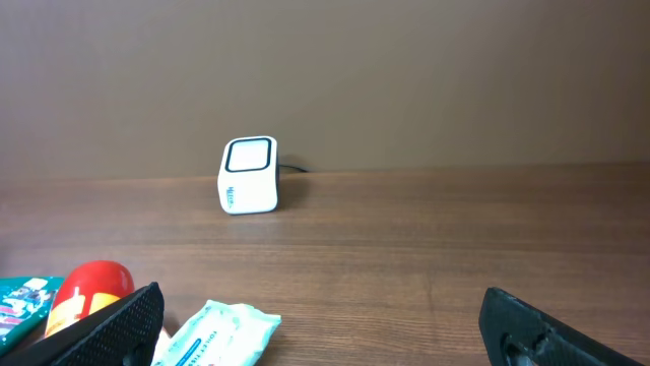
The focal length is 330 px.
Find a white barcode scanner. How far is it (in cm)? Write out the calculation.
Pixel: (247, 181)
Edges: (218, 175), (277, 175)
Size in pixels = 277 - 218 = 59 px
Real size ≈ 9.2 cm
Distance = focal length * real size / size in pixels = 330 * 9.2 / 59 = 51.5 cm
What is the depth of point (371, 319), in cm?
31.7
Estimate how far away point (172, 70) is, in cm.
58.4
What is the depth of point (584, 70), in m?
0.518
